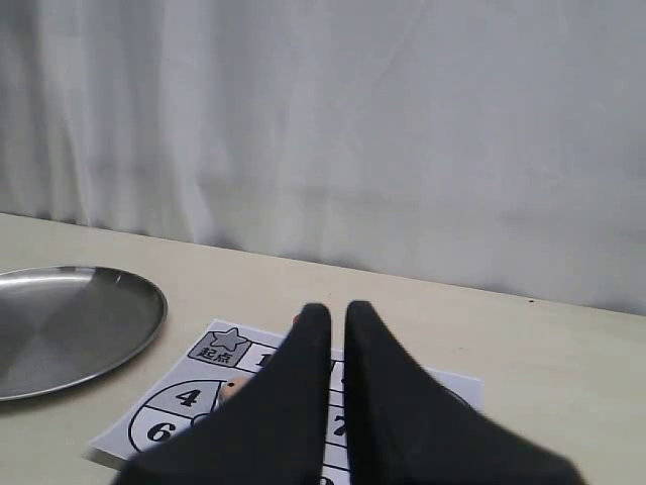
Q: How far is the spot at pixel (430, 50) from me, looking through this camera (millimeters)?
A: approx. 620 millimeters
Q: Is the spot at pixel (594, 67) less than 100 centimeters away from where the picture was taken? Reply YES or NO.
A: YES
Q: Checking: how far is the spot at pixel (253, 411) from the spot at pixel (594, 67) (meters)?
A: approx. 0.645 meters
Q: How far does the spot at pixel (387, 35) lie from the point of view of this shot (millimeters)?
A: approx. 627 millimeters
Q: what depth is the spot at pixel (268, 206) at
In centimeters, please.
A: approx. 74.7 centimeters
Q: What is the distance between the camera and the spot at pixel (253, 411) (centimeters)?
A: approx. 6.9 centimeters
